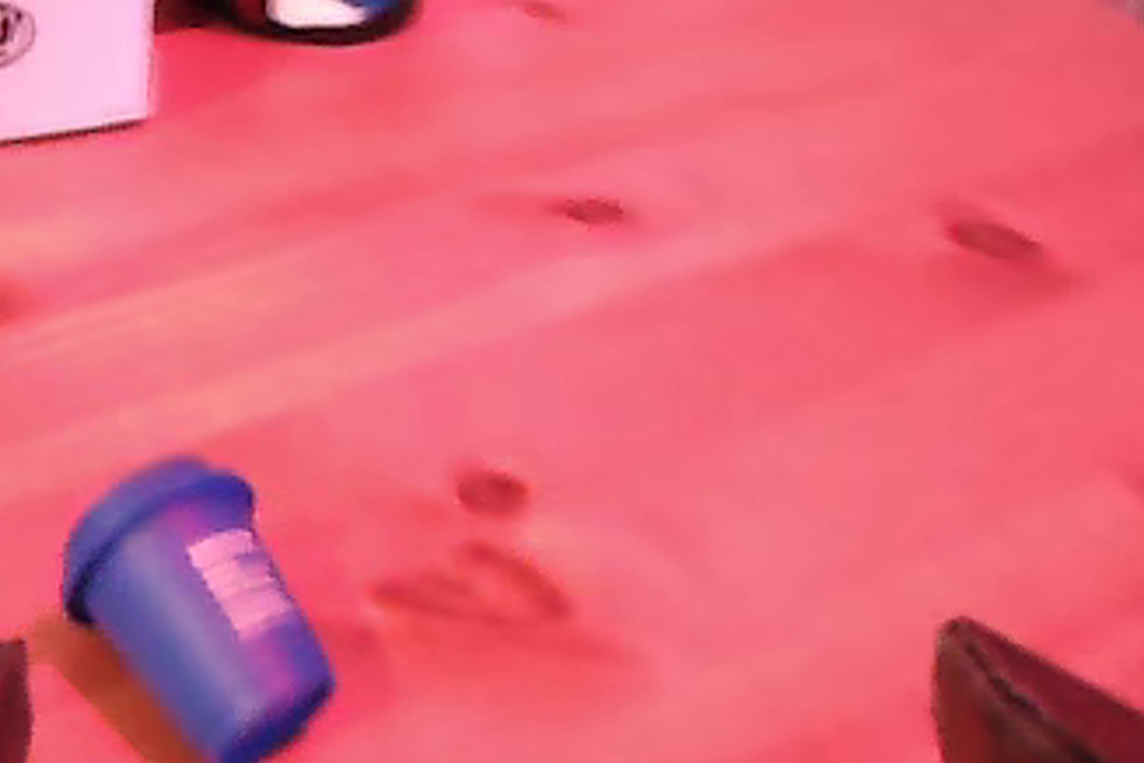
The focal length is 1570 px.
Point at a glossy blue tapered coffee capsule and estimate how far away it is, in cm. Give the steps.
Location: (169, 568)
Edges: (108, 495), (312, 712)
Size in pixels = √((312 − 108)² + (712 − 495)²) = 298 px
Real size ≈ 4.8 cm
Depth = focal length × real size ÷ size in pixels = 1570 × 4.8 ÷ 298 = 25.3 cm
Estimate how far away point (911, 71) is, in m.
0.49
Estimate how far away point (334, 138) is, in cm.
40.6
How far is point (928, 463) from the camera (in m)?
0.35
